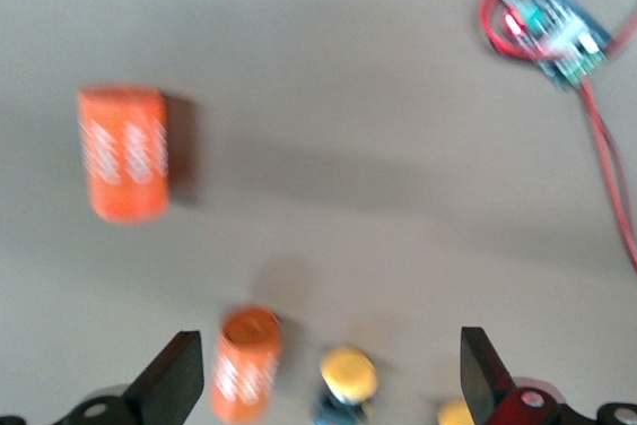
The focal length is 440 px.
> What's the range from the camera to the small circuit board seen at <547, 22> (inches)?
Around 8.9 inches.
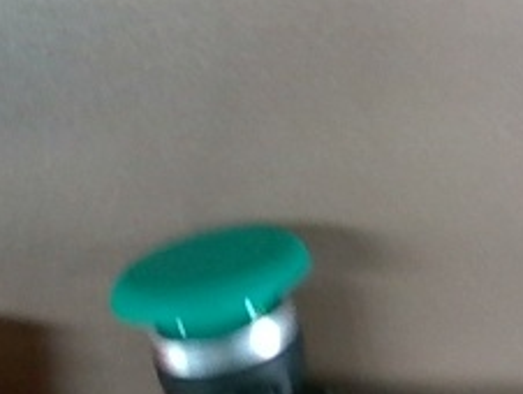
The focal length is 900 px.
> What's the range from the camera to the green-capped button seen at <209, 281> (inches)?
Around 6.5 inches.
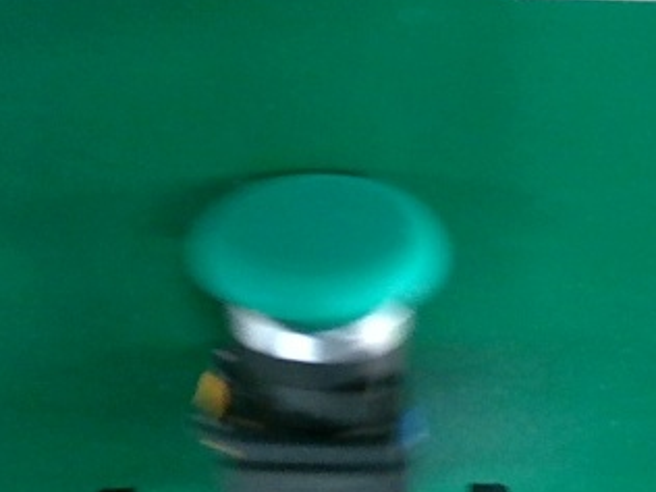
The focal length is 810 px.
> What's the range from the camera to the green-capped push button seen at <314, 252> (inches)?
Around 5.6 inches.
